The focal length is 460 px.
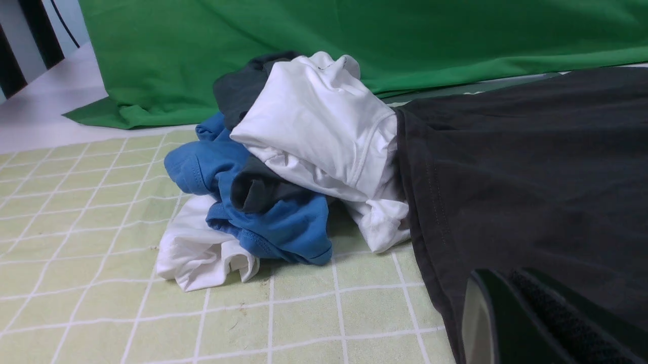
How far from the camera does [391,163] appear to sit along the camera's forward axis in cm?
38.4

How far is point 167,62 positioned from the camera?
636 mm

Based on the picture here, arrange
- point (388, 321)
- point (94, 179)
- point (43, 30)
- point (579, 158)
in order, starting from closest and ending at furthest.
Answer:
1. point (388, 321)
2. point (579, 158)
3. point (94, 179)
4. point (43, 30)

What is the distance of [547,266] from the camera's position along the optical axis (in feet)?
1.046

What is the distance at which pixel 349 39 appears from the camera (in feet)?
2.005

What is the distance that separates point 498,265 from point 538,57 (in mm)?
414

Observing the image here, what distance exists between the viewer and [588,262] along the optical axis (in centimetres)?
31.9

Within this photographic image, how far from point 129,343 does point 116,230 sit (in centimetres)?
14.1

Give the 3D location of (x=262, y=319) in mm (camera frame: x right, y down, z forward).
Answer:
(-43, 89, 310)

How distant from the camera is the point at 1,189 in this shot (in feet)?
1.636

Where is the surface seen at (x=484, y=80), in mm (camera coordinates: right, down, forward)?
(214, -145, 620)

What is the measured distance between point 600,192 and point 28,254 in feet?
1.604

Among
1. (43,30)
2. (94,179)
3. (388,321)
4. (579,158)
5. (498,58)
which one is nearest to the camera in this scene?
(388,321)

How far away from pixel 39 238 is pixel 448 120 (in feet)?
1.413

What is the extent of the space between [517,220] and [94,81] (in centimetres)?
72.5

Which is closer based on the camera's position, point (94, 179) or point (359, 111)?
point (359, 111)

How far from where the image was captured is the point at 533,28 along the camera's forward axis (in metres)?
0.609

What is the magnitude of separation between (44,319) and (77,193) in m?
0.180

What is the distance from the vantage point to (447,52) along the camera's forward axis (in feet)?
2.040

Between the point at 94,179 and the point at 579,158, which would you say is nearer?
the point at 579,158

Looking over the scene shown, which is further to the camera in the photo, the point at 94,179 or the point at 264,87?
the point at 94,179

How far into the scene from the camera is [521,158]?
0.436 m

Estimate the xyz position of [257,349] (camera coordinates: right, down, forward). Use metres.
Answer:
(-0.043, 0.103, 0.290)
